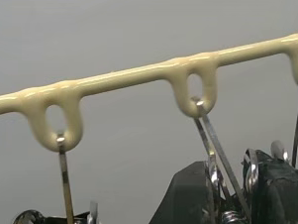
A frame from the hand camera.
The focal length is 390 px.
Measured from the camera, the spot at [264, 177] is 0.08m away.
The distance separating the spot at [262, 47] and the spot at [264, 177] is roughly 0.05m.
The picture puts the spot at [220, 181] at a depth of 0.10m.
